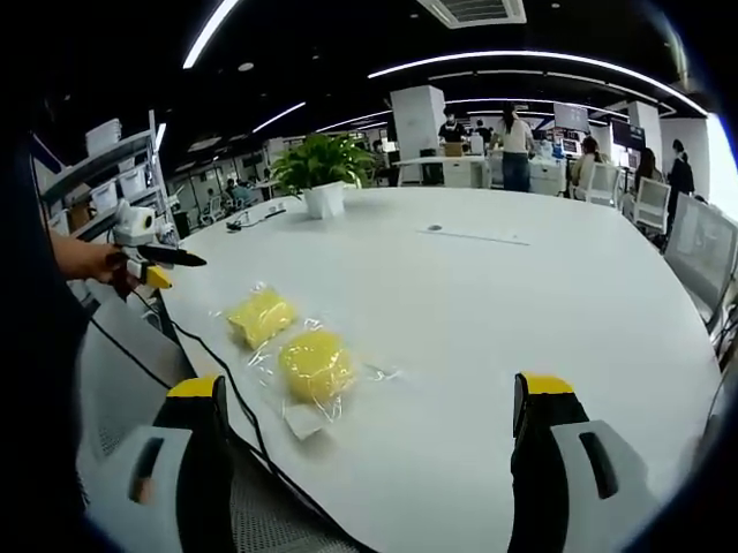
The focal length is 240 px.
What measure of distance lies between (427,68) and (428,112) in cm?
117.5

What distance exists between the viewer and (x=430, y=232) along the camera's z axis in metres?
0.599

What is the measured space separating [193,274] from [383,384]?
72.4 centimetres

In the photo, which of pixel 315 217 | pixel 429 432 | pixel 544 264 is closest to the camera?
pixel 429 432

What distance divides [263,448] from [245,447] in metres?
0.022

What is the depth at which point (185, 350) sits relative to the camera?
1.040 ft

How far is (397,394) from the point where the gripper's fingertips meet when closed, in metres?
0.120

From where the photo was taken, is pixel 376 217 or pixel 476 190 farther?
pixel 476 190

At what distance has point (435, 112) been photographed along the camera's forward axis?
4.561m

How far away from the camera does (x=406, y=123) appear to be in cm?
491.5

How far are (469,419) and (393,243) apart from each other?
441 millimetres

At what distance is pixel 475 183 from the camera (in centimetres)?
289.8

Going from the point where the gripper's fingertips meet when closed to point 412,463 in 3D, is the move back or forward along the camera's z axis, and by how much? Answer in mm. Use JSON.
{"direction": "forward", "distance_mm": 26}

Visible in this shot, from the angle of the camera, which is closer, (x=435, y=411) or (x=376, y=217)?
(x=435, y=411)

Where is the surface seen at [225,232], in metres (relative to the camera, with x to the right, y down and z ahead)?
(-0.762, -0.206, 1.101)

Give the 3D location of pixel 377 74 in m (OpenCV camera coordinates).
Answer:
(0.124, -3.515, 3.273)

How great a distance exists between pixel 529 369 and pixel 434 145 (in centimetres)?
565.2

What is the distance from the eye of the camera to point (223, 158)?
5.167m

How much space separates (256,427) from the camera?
0.196m

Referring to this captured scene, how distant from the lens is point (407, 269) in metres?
0.450

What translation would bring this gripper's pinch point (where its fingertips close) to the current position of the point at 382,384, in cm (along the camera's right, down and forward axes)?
(0.1, 6.4, 11.0)

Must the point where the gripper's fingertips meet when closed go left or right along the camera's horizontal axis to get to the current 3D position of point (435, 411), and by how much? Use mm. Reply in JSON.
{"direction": "right", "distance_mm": 50}

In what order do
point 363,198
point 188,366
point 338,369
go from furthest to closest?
point 363,198, point 188,366, point 338,369

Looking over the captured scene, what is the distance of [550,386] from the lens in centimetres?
7.3

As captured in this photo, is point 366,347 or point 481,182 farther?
point 481,182

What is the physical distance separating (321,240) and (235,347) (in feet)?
1.364

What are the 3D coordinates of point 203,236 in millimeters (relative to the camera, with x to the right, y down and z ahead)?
(-981, -204, 1172)
